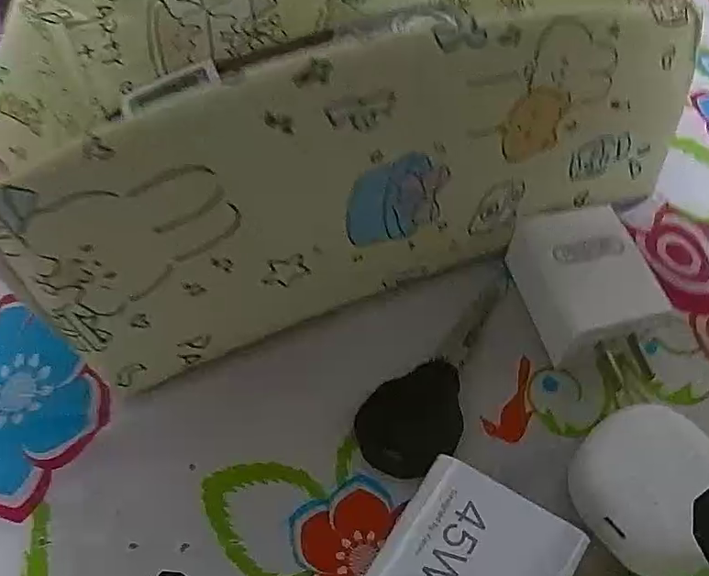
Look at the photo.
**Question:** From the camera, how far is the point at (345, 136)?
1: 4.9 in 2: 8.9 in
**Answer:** 1

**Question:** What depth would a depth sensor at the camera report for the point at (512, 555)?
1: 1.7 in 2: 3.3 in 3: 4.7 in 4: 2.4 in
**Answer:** 3

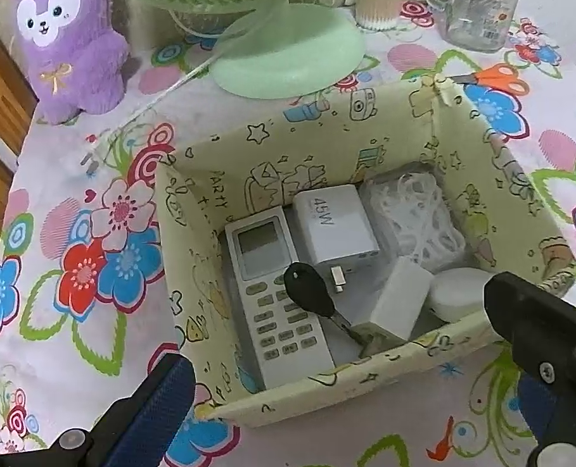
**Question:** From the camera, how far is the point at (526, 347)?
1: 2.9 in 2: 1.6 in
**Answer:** 1

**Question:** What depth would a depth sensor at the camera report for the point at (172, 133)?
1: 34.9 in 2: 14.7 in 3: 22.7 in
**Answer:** 2

